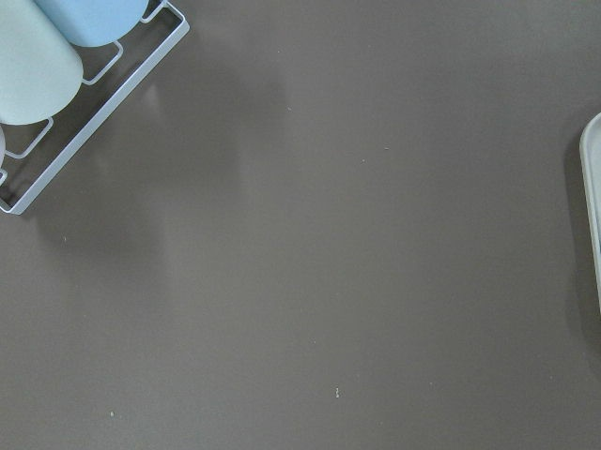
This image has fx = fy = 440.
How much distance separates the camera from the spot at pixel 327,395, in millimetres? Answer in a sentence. The camera sees the spot at pixel 327,395 at a depth of 356mm.
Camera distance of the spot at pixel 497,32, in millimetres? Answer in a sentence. The spot at pixel 497,32 has a depth from the camera of 377mm.
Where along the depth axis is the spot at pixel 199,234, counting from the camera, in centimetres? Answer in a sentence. The spot at pixel 199,234 lies at roughly 37.2cm from the camera.
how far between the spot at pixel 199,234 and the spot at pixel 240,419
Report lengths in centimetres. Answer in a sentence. The 3D distance between the spot at pixel 199,234 and the spot at pixel 240,419 comes to 15.6cm.
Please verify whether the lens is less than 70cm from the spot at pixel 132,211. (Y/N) Y.
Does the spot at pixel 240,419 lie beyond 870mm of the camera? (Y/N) N.
